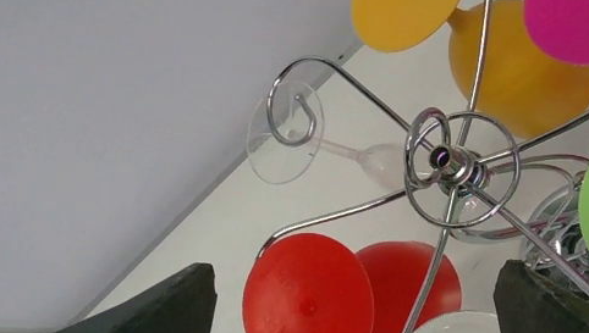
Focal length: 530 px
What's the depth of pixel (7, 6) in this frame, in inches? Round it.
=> 24 in
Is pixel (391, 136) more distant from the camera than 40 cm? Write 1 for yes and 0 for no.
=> 1
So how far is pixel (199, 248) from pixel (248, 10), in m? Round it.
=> 0.38 m
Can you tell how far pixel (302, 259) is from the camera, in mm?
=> 263 mm
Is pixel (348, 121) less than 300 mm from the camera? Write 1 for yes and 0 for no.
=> 0
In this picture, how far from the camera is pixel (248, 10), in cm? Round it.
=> 72 cm
